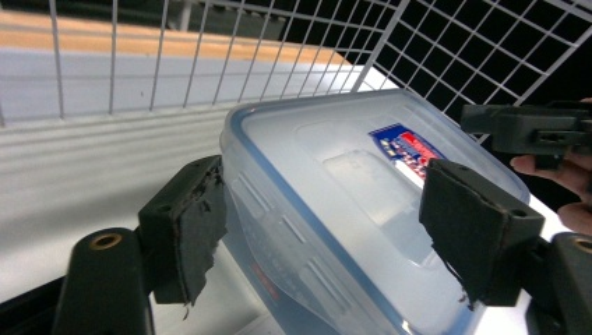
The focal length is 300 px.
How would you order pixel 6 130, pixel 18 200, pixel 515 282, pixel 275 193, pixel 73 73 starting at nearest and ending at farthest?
pixel 515 282 → pixel 275 193 → pixel 18 200 → pixel 6 130 → pixel 73 73

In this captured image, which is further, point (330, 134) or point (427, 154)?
point (427, 154)

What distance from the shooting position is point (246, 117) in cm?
13.7

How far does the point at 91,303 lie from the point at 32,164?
5.72 inches

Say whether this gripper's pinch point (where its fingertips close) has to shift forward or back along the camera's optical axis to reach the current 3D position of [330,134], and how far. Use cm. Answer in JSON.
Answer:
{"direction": "forward", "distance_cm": 4.5}

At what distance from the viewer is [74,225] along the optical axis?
0.458 ft

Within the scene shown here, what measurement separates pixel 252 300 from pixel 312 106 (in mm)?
106

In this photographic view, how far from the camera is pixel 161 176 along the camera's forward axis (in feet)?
0.584

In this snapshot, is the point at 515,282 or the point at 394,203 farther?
the point at 394,203

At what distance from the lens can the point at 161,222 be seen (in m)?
0.066

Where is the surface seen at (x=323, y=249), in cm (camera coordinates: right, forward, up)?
(1.0, 10.7, -2.9)

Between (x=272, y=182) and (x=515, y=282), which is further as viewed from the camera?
(x=272, y=182)

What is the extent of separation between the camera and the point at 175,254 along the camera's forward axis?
0.227ft

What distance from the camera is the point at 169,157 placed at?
0.629 feet

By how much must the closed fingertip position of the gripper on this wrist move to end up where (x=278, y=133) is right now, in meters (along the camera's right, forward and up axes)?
(-0.018, 0.027, 0.023)

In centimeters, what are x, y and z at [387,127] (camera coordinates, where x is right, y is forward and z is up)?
(5.7, 19.0, 2.5)

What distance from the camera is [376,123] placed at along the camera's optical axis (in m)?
0.188

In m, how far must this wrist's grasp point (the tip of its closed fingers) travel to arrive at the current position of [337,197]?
0.016

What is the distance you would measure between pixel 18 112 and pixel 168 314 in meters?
0.147

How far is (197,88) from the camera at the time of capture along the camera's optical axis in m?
0.264

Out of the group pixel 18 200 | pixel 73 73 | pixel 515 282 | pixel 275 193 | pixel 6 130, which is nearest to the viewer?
pixel 515 282

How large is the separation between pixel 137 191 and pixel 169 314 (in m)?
0.069

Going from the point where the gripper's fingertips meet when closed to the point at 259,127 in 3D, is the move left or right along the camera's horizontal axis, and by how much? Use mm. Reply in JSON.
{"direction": "left", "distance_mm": 26}

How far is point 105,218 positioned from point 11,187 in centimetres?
4.3

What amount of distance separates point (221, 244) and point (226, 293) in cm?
2.7

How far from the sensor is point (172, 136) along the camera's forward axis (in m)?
0.205

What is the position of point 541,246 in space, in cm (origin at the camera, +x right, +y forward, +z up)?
(5.1, 6.3, -1.6)
